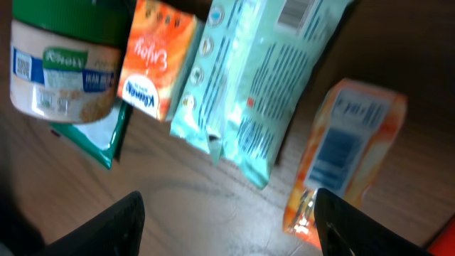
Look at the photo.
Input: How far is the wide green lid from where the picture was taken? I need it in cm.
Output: 15
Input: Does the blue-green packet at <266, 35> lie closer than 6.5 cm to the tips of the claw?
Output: nope
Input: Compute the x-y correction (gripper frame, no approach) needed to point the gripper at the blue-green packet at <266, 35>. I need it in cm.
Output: right 2 / up 6
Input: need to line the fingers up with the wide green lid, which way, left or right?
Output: left
